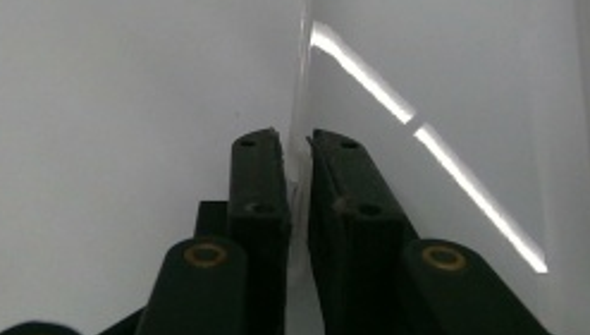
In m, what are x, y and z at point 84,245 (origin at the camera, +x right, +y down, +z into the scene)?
(-0.047, 0.018, 0.114)

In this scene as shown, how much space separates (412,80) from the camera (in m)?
0.130

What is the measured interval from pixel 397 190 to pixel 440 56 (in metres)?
0.037

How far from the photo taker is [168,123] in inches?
4.86

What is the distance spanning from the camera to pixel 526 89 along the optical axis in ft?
0.431

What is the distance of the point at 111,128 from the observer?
0.122 meters

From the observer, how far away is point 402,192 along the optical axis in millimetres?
122

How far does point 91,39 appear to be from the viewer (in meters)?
0.128

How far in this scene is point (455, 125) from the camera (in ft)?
0.418

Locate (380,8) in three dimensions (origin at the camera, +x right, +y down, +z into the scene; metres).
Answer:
(0.022, -0.041, 0.135)

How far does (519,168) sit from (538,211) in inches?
0.41

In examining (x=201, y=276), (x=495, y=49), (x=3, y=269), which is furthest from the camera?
(x=495, y=49)

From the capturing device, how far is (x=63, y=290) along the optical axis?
11.1cm

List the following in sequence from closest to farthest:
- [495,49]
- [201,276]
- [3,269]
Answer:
[201,276]
[3,269]
[495,49]

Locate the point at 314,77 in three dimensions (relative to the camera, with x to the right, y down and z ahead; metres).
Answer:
(0.004, -0.022, 0.129)

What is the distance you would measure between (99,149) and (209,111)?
0.028 meters

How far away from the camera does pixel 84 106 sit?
12.3 cm

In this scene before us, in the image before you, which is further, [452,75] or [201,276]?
[452,75]

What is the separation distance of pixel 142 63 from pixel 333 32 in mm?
49

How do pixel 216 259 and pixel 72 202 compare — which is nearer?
pixel 216 259

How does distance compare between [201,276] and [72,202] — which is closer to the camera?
[201,276]

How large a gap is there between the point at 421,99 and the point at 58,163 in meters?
0.089

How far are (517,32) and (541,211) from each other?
46 mm
